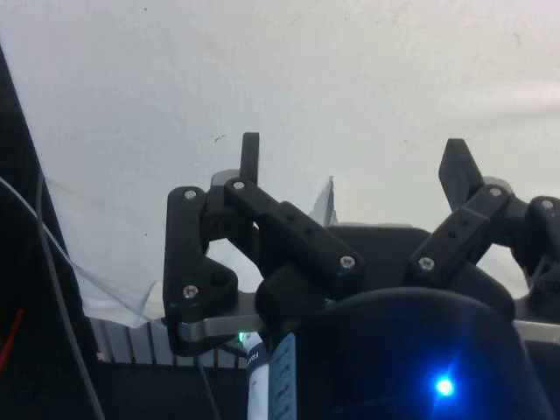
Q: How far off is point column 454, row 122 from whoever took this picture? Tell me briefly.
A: About 62.9 cm from the camera.
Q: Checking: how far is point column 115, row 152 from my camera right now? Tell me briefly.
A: About 67.4 cm.
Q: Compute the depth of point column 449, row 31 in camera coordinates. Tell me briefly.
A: Point column 449, row 31 sits about 54.9 cm away.
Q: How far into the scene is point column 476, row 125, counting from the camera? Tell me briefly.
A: Roughly 63.1 cm from the viewpoint.
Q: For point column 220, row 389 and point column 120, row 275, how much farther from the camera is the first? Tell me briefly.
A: By about 21.8 cm.
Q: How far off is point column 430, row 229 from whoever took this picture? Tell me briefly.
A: Around 75.6 cm.
